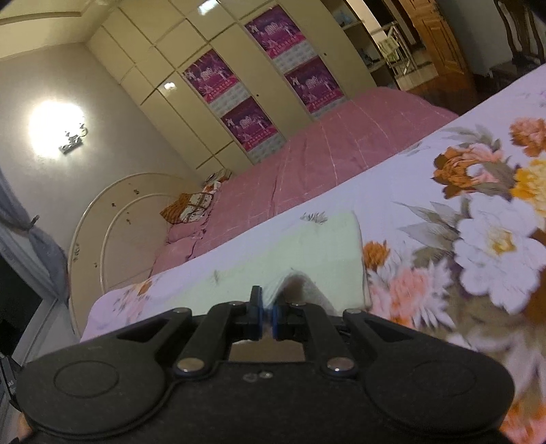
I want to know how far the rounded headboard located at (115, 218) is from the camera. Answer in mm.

Around 1506 mm

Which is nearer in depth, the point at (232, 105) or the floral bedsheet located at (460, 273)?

The floral bedsheet located at (460, 273)

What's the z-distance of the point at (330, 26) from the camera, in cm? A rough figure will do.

Around 171 cm

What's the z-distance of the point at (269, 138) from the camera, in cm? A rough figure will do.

Around 241 cm

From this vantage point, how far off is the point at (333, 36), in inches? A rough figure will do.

Around 70 in

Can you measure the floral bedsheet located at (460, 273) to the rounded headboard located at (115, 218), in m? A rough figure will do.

Around 1.79 m

